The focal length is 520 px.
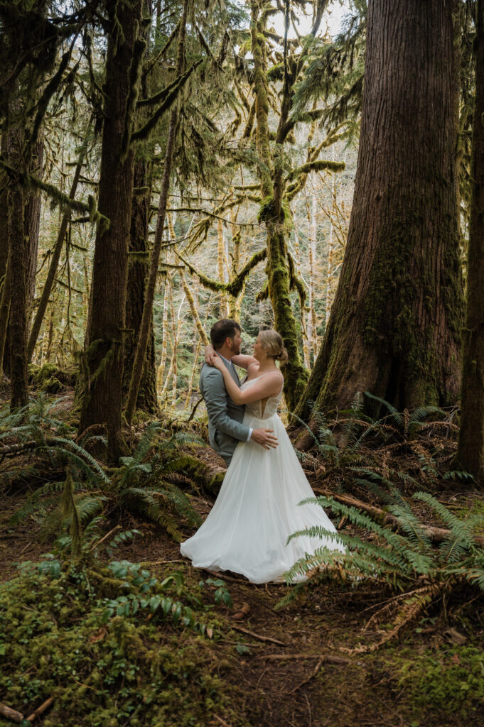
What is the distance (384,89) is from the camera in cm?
654

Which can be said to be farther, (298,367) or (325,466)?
(298,367)

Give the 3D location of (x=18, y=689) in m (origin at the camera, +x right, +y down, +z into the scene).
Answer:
(-1.01, 1.46, 2.32)

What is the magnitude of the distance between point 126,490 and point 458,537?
251 cm

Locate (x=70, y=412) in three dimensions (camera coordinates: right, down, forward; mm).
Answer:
(-2679, 762, 8078)

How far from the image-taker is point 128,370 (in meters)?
8.56

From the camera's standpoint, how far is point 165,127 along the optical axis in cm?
760

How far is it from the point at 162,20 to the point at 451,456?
8428 mm

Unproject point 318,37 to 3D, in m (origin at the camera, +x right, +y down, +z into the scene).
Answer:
(1.33, -5.68, 9.00)

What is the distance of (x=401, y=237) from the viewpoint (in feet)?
20.4

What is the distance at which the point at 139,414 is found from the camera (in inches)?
330

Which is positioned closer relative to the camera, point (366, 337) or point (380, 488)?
point (380, 488)

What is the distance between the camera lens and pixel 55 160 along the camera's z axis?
11.3 meters

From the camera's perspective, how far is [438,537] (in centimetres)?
376

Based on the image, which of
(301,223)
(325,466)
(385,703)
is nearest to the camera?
(385,703)

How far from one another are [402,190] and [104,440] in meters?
4.54

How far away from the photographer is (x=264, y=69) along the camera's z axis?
10.8 m

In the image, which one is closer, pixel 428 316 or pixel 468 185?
pixel 428 316

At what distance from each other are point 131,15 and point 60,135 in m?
7.43

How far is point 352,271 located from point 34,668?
536cm

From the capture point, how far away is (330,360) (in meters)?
6.46

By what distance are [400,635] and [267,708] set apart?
855 millimetres

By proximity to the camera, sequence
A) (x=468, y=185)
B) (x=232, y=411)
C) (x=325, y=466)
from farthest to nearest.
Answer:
(x=468, y=185) → (x=325, y=466) → (x=232, y=411)
